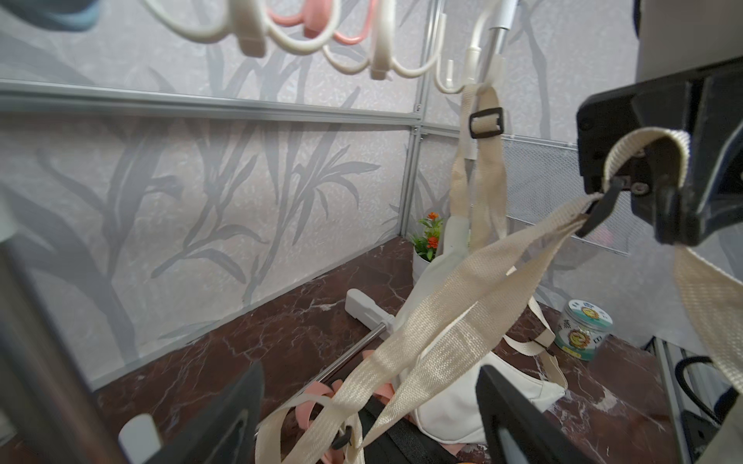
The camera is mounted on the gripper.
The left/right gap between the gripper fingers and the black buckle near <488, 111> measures 12.9 cm right.
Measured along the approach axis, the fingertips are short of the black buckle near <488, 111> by 24.4 cm.
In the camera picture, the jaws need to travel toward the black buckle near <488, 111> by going up.
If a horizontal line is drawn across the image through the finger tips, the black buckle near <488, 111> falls above it.
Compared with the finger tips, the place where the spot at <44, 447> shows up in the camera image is lower.
